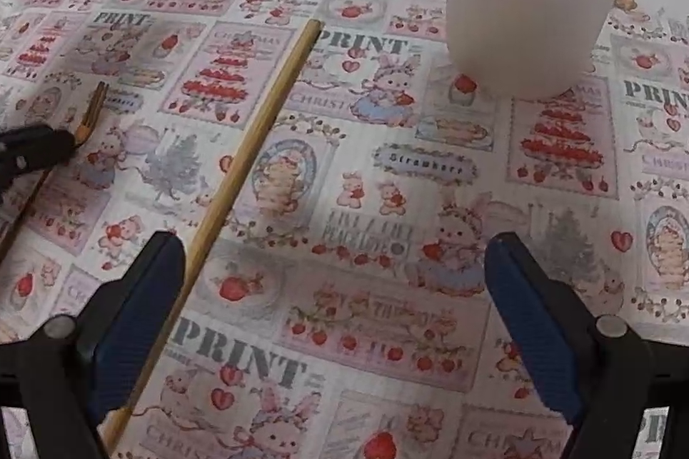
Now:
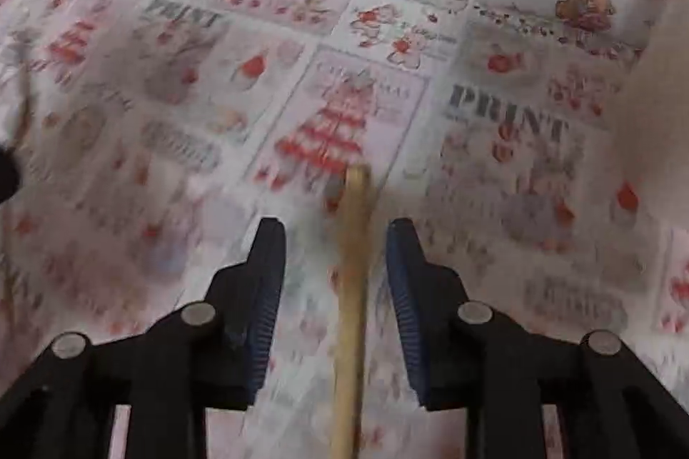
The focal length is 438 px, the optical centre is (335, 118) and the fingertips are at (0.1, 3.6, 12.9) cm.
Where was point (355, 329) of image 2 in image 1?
[234, 193]
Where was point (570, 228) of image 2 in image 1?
[411, 109]
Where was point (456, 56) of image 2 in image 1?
[317, 12]
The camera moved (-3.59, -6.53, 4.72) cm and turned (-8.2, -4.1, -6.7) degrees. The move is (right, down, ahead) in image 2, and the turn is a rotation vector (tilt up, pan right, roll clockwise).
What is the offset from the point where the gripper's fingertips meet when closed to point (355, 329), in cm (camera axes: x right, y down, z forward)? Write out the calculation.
In image 1: (234, 193)
Lens distortion: noticeable, but triangulation still works here
Corrected for the turn = (234, 193) rotated by (8.2, 4.1, 6.7) degrees = (263, 119)
Parallax in y = 119 - 329 = -210 px
Pixels from centre = 119 - 118 = 1 px
Depth = (focal length * move down - pixels from centre * move ahead) / parallax = (438 * (-6.53) - 1 * 4.72) / (-210) = (-2860.14 - 4.72) / (-210) = -2864.86 / (-210) = 13.6 cm
Right of the camera ~ 0.7 cm
Down from the camera ~ 7.1 cm
From the fingertips = (right, down, depth) - fingertips = (0.7, 7.1, 13.6) - (0.1, 3.6, 12.9) = (0.6, 3.5, 0.7) cm
Would closing now pinch that exact spot? no
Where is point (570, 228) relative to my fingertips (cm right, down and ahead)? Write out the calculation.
In image 1: (411, 109)
Lens distortion: too large to triangulate
Depth by eye ~ 13.6 cm
Right of the camera ~ 8.3 cm
Down from the camera ~ 3.9 cm
From the fingertips = (right, down, depth) - fingertips = (8.3, 3.9, 13.6) - (0.1, 3.6, 12.9) = (8.2, 0.3, 0.7) cm
Would closing now pinch that exact spot? no
